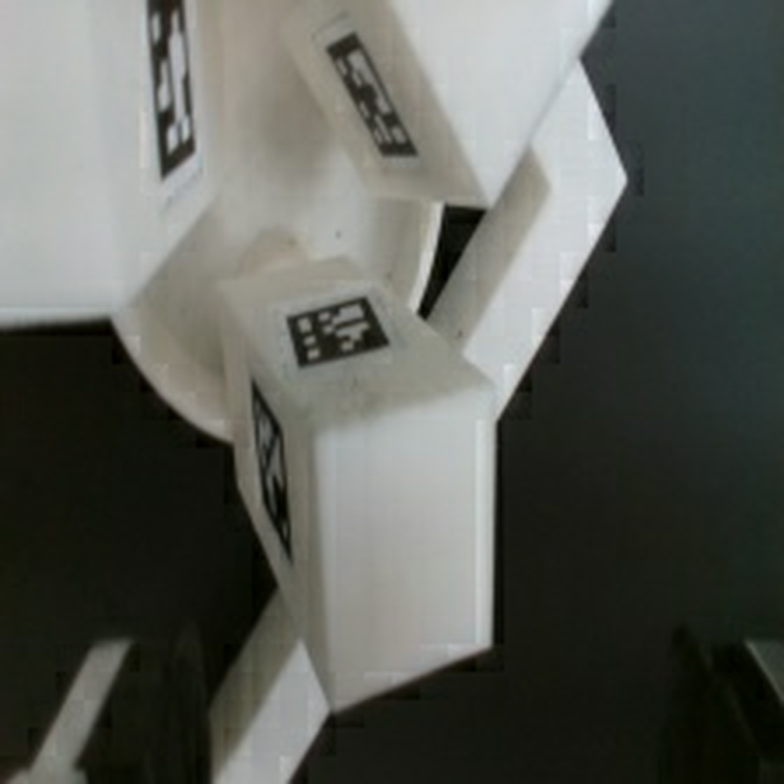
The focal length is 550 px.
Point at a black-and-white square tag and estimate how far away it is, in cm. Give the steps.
Pixel: (348, 327)
Edge pixels: (296, 342), (380, 320)
Size in pixels = √((380 - 296)² + (342 - 320)²) = 87 px
Real size ≈ 1.9 cm
Depth = focal length × real size / size in pixels = 550 × 1.9 / 87 = 12.0 cm
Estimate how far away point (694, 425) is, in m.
0.250
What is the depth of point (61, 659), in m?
0.200
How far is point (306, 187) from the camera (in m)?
0.176
